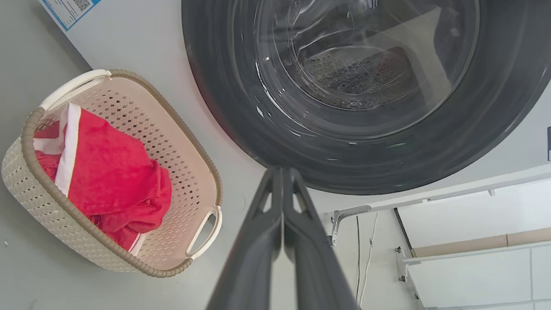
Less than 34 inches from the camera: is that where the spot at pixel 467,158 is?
yes

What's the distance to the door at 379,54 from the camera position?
16 inches.

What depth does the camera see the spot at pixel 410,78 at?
16 inches.

